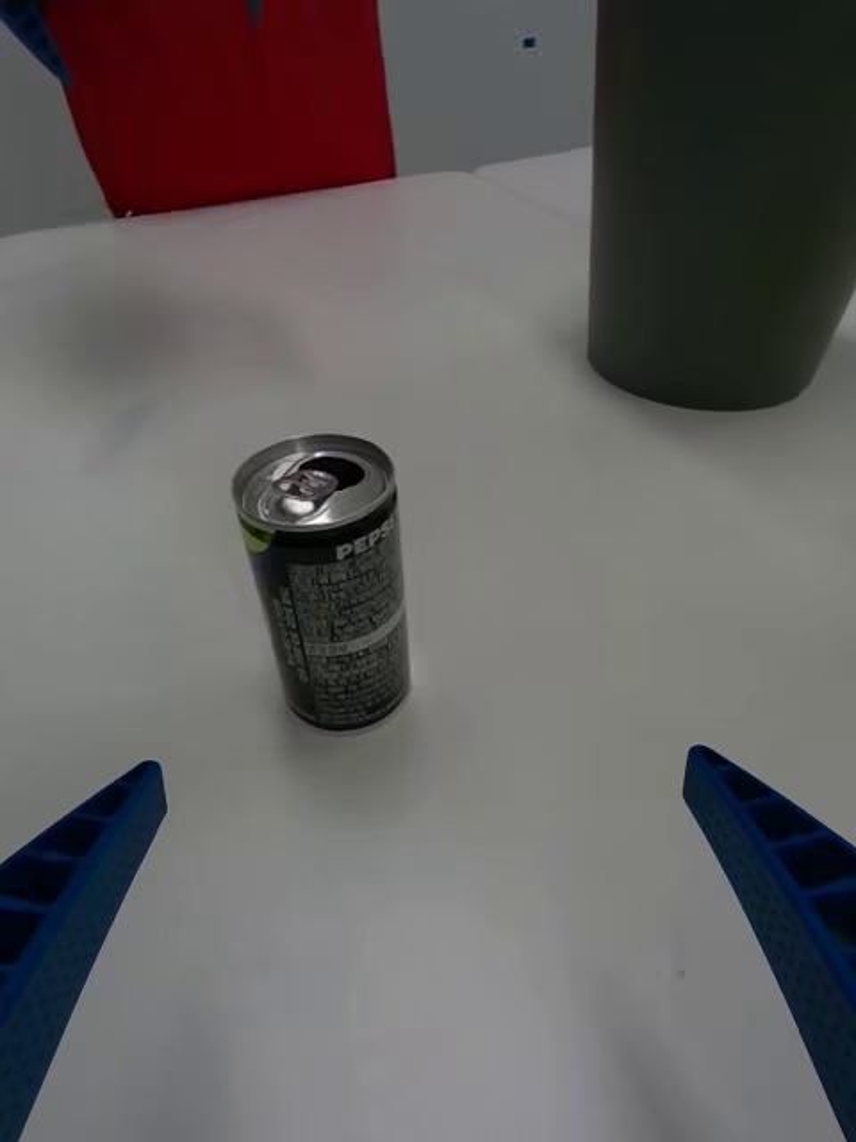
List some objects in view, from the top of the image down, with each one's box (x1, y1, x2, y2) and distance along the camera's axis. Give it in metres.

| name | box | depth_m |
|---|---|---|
| red chair | [46, 0, 396, 216] | 0.773 |
| dark green trash bin | [588, 0, 856, 409] | 0.389 |

